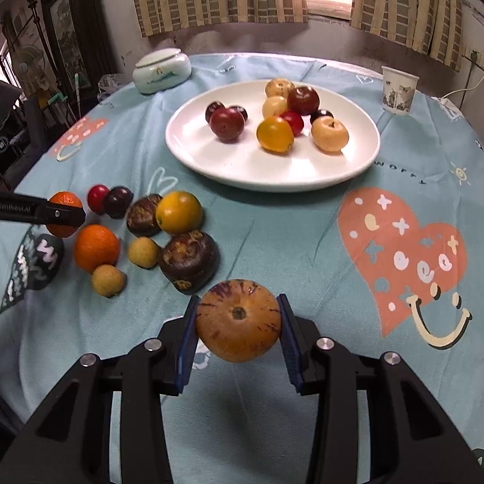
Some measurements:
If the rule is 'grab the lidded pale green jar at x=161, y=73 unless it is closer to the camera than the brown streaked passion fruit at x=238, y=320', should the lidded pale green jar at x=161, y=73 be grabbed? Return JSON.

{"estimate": "yes"}

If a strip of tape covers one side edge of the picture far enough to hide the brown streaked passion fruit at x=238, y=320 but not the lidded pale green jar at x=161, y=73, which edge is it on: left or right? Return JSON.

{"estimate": "right"}

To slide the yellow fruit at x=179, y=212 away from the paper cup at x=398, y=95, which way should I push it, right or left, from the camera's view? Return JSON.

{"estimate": "left"}

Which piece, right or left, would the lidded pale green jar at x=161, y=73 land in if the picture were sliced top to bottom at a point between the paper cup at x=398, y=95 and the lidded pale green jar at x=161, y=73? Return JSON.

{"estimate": "left"}

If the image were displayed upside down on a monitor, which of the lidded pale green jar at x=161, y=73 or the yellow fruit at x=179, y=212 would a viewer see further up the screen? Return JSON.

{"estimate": "the yellow fruit"}

